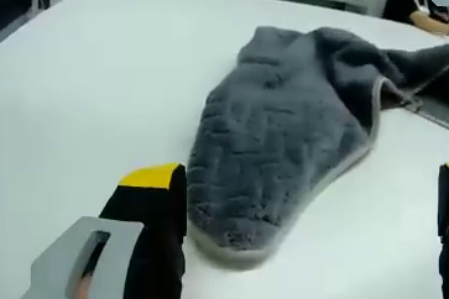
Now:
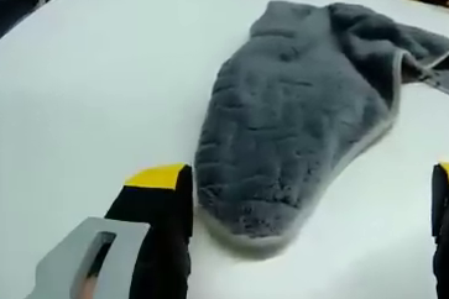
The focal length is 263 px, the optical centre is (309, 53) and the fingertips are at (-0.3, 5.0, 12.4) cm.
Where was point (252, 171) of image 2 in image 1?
[236, 192]
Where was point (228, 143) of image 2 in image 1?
[214, 167]
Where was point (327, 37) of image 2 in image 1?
[312, 63]
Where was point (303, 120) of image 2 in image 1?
[284, 147]
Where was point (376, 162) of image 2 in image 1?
[354, 186]
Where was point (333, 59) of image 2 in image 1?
[316, 86]
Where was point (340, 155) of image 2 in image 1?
[318, 179]
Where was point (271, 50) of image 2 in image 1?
[257, 77]
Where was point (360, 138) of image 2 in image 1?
[337, 164]
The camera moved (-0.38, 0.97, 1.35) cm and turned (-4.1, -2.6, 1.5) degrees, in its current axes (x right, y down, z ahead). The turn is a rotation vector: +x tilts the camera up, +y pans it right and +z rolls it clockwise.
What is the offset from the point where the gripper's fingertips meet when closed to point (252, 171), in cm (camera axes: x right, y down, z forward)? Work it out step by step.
In image 1: (236, 192)
Lens distortion: too large to triangulate
Estimated depth ≈ 11.8 cm
Right of the camera ≈ -2.8 cm
Down from the camera ≈ 5.8 cm
From the fingertips = (right, down, depth) − fingertips = (-2.8, 5.8, 11.8) − (-0.3, 5.0, 12.4) = (-2.5, 0.8, -0.6) cm
If I closed now, would that point be between the fingertips? maybe
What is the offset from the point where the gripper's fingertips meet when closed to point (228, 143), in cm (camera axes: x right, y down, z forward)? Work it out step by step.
In image 1: (214, 167)
Lens distortion: too large to triangulate
Estimated depth ≈ 12.9 cm
Right of the camera ≈ -4.3 cm
Down from the camera ≈ 4.8 cm
From the fingertips = (right, down, depth) − fingertips = (-4.3, 4.8, 12.9) − (-0.3, 5.0, 12.4) = (-4.0, -0.2, 0.5) cm
If I closed now, would that point be between the fingertips? maybe
